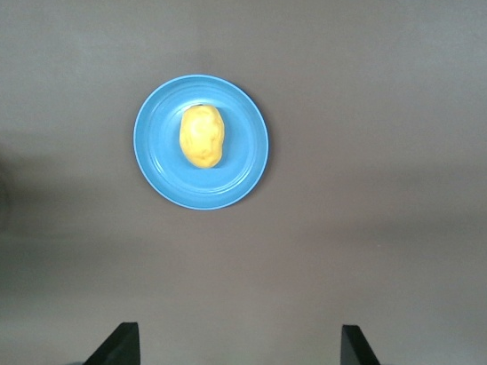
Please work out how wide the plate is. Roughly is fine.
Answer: 199 mm or so.
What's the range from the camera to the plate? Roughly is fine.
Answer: Roughly 541 mm.
